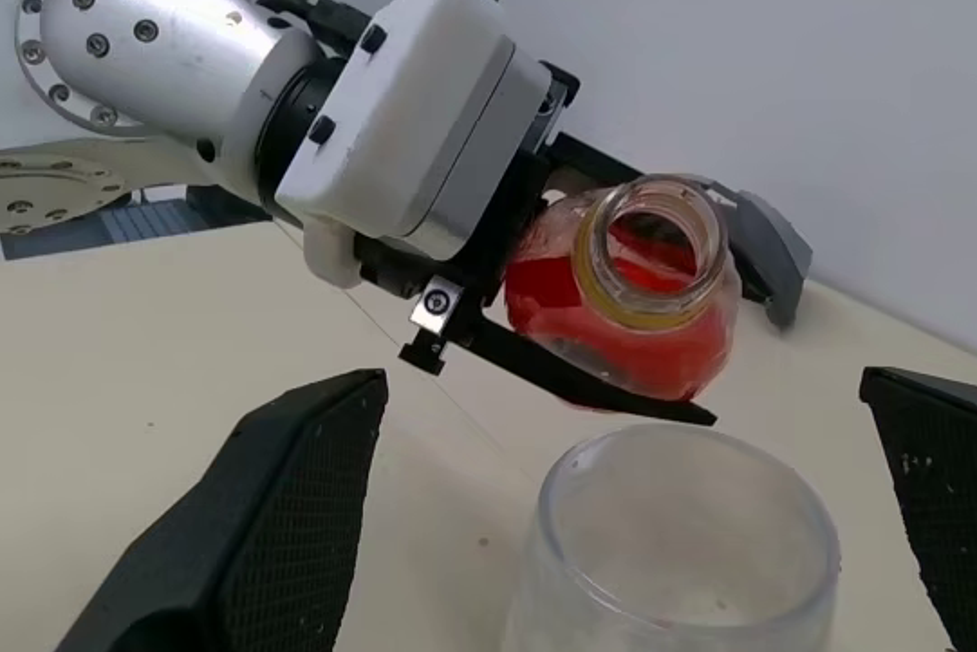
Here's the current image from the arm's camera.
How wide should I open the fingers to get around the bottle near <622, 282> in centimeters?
5.2 cm

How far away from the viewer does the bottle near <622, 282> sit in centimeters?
14.6 cm

